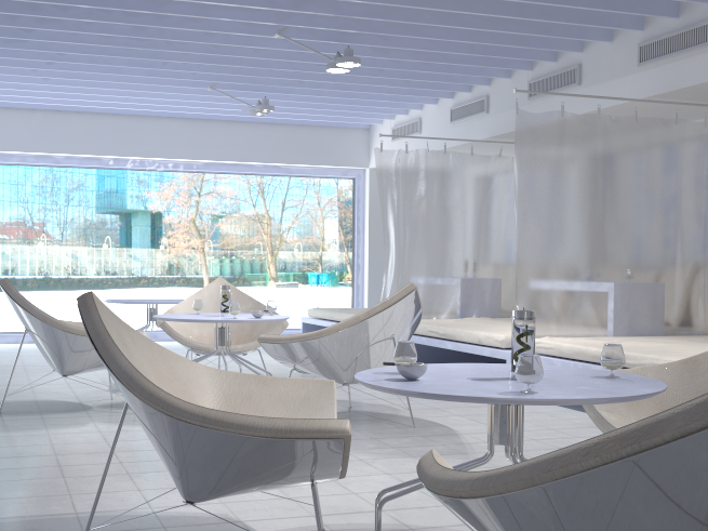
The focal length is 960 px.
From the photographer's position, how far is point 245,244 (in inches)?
494

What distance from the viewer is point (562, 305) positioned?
250 inches

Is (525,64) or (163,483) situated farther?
(525,64)

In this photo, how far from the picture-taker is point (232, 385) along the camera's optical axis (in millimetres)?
3024

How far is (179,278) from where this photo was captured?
12234mm

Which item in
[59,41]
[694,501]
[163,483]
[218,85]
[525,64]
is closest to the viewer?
[694,501]

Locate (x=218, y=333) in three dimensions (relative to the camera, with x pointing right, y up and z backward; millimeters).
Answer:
(-812, -409, -5717)

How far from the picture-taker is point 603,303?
6.47 meters

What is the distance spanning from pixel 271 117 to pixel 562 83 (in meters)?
3.84

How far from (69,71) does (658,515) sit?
780cm

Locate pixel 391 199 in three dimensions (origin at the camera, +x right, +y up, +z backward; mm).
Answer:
(323, 564, -8295)

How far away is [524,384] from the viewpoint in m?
2.48

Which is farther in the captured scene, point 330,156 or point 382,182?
point 330,156

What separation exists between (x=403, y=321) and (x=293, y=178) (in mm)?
7889

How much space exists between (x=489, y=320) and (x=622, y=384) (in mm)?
5524

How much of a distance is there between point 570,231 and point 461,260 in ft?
7.22

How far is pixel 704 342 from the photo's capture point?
5.92 meters

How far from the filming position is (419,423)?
5.14 metres

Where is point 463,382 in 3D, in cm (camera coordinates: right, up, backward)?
(28, -31, -251)

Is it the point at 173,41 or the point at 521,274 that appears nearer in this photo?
the point at 521,274

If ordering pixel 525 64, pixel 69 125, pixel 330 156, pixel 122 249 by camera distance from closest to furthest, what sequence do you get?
pixel 525 64
pixel 69 125
pixel 330 156
pixel 122 249

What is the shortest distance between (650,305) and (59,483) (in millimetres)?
4377

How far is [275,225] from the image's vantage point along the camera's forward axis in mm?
12696
